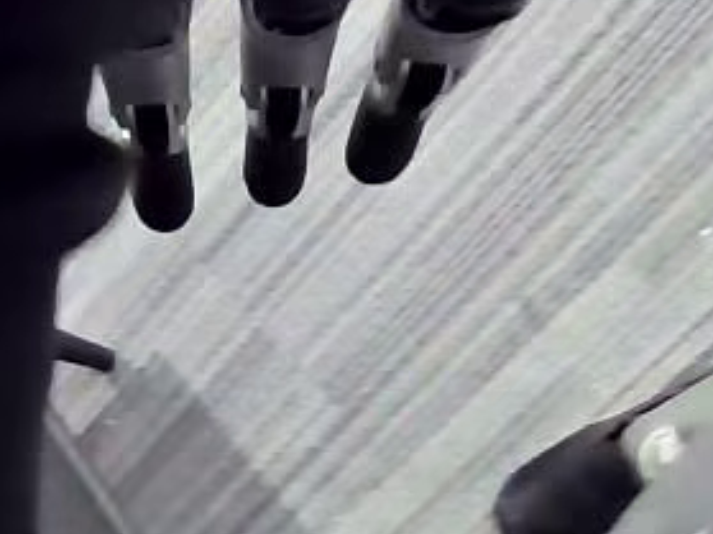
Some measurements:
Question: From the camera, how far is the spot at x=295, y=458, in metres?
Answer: It's 0.662 m away.

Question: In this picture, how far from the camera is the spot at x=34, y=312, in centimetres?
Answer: 5.7 cm from the camera.

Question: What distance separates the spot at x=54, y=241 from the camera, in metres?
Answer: Estimated at 0.057 m.

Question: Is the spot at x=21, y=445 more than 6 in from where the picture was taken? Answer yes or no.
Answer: No

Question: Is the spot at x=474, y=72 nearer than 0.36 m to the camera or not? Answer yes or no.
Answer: No

